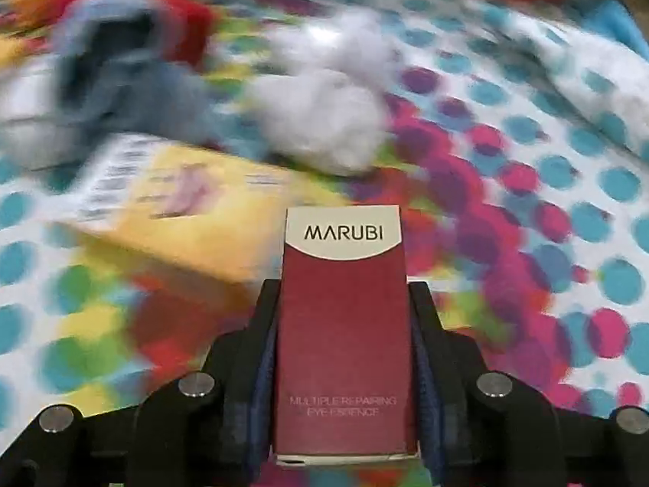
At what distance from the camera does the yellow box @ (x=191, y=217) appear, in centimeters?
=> 17 centimeters.
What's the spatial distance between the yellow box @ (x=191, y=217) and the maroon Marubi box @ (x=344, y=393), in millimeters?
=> The distance is about 103 millimeters.
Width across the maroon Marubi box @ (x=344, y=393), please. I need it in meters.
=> Close to 0.03 meters.
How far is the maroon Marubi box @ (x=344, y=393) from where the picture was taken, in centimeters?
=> That's 8 centimeters.
